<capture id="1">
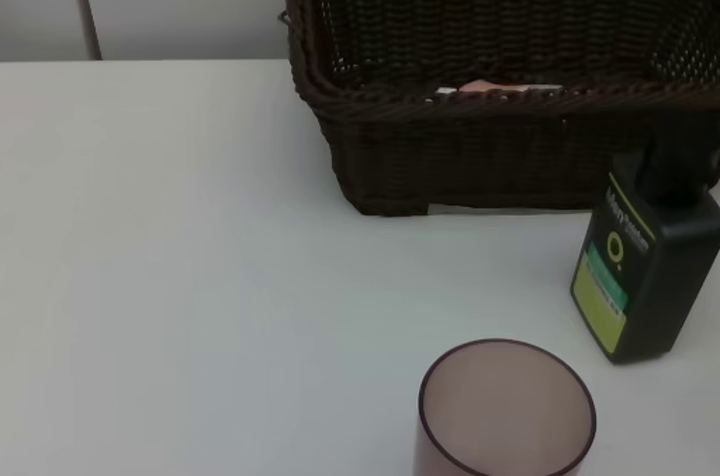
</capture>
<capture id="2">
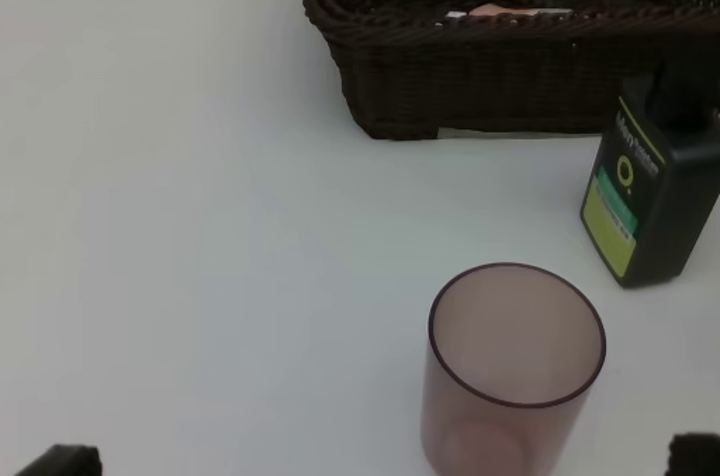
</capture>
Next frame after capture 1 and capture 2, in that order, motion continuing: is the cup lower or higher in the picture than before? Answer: higher
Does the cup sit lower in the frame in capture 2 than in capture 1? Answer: no
